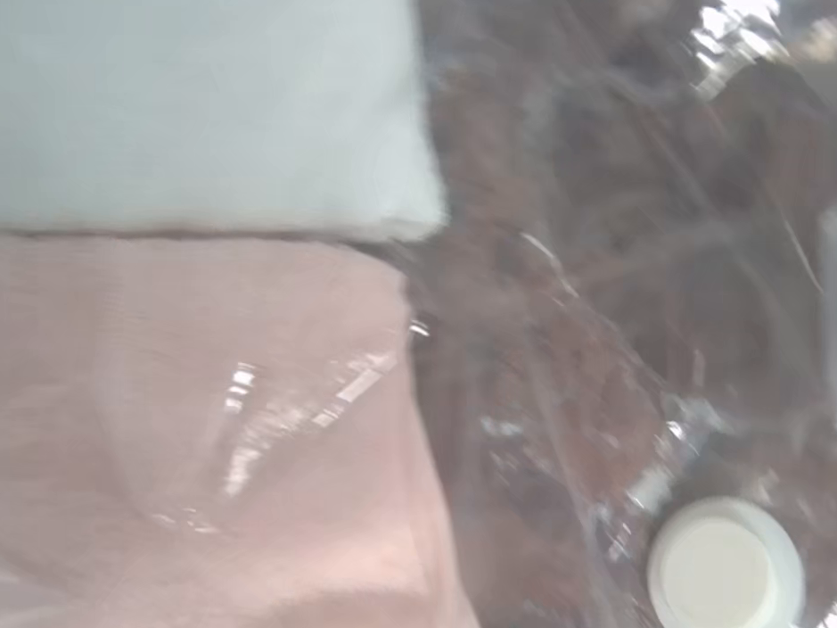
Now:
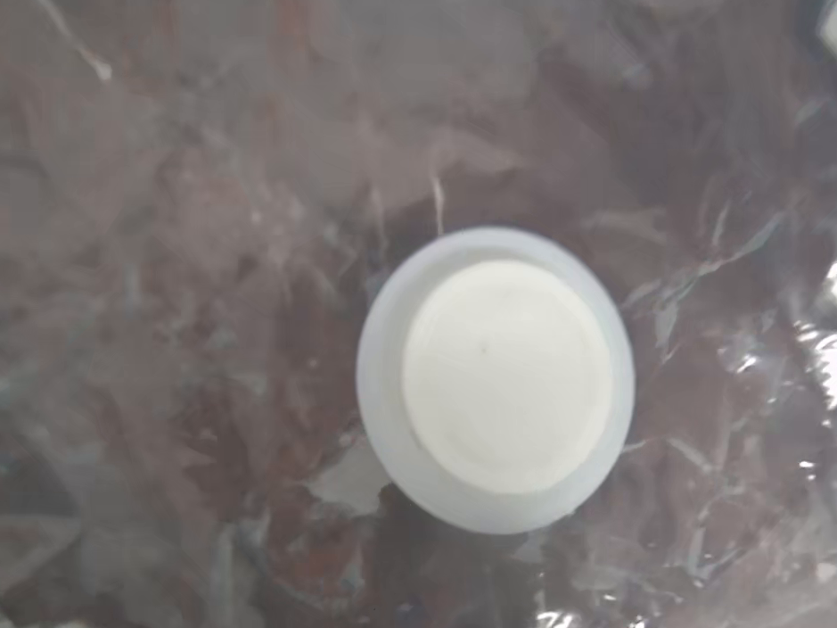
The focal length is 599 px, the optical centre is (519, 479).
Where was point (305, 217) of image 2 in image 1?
[650, 369]
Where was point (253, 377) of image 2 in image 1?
[620, 442]
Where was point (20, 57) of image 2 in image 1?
[551, 287]
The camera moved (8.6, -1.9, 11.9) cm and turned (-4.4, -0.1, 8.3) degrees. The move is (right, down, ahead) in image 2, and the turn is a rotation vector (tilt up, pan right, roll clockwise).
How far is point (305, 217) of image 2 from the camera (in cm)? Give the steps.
Match in image 1: (650, 369)
Lens distortion: small, but non-square pixels can throw off triangulation
Depth ≈ 11.5 cm
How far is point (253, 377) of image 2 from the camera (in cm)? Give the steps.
Match in image 1: (620, 442)
Lens distortion: small
With the camera's turn undone = (620, 442) rotated by (4.4, 0.1, -8.3) degrees = (612, 381)
Parallax in x = 612 − 253 = 359 px
Pixels from centre = 612 − 519 = 93 px
Depth = (focal length × move right − pixels from centre × move ahead) ÷ parallax = (599 × 8.6 − 93 × 11.9) ÷ 359 = (5151.4 − 1106.7) ÷ 359 = 4044.7 ÷ 359 = 11.3 cm
